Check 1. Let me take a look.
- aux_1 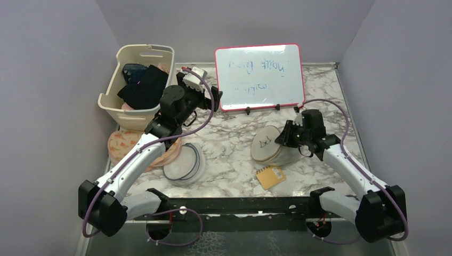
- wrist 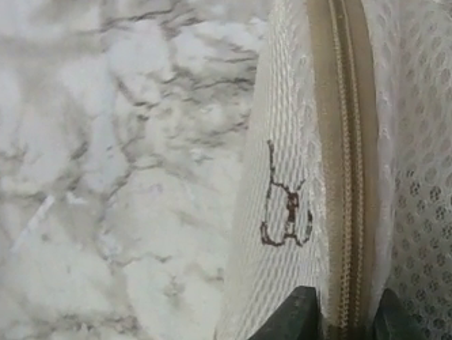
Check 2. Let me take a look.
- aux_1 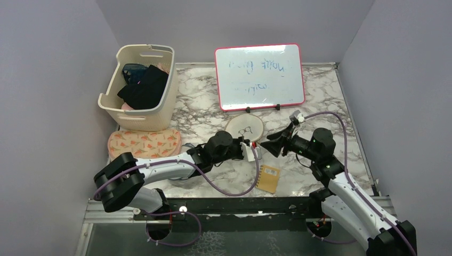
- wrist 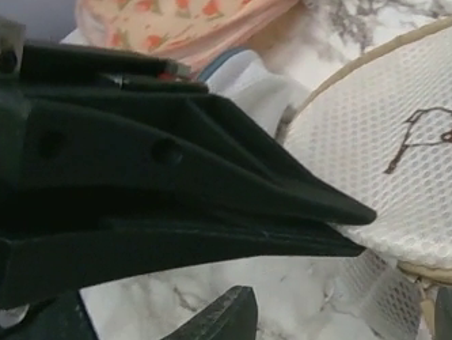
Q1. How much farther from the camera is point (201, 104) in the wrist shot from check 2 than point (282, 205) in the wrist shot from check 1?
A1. 8.3 cm

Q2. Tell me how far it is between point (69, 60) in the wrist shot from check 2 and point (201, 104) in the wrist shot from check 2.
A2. 4.9 cm

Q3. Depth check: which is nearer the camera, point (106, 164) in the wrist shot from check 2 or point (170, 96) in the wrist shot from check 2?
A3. point (106, 164) in the wrist shot from check 2

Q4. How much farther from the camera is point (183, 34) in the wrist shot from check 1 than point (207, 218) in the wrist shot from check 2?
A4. 9.1 cm

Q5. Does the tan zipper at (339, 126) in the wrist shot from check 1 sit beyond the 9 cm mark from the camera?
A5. yep

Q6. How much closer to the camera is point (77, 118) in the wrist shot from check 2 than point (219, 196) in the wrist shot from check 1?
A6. 12.2 cm

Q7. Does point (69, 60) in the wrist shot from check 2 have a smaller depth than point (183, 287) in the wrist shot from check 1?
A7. yep

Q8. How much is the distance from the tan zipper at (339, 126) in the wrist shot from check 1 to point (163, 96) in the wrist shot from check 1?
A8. 18.8 cm

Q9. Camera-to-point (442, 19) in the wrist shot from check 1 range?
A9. 14.1 cm

